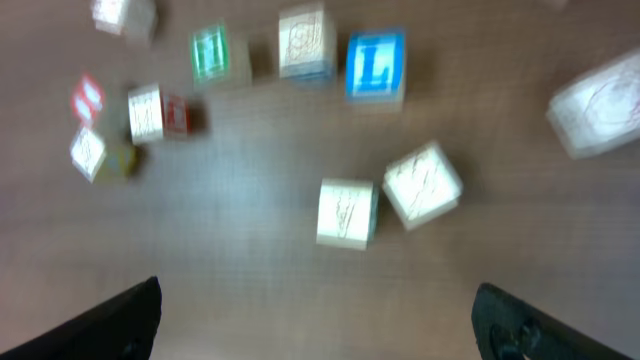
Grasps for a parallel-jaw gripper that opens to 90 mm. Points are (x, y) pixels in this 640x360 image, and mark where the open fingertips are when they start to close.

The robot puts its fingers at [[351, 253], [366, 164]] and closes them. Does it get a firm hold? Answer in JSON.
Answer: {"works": true}

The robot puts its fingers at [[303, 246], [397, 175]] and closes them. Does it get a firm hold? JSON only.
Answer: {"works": false, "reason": "blocked"}

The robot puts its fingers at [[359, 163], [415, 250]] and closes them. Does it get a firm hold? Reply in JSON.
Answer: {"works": false, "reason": "slips"}

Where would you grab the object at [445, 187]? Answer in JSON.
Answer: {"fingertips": [[394, 133], [449, 239]]}

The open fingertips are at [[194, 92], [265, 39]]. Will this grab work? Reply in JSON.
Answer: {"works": true}

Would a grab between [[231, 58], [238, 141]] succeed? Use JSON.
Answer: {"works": false, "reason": "finger_hits_object"}

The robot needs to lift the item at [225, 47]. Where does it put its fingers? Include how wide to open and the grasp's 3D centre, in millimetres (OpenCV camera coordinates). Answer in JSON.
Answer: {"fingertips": [[205, 100], [246, 25]], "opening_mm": 63, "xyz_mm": [-68, -86, 240]}

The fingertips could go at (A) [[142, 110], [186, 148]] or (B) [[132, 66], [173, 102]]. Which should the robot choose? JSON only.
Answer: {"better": "A", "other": "finger_hits_object"}

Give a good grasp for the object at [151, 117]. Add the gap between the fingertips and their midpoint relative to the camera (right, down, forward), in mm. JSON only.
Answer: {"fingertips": [[157, 159], [174, 82]], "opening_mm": 62, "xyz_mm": [-119, -46, 256]}

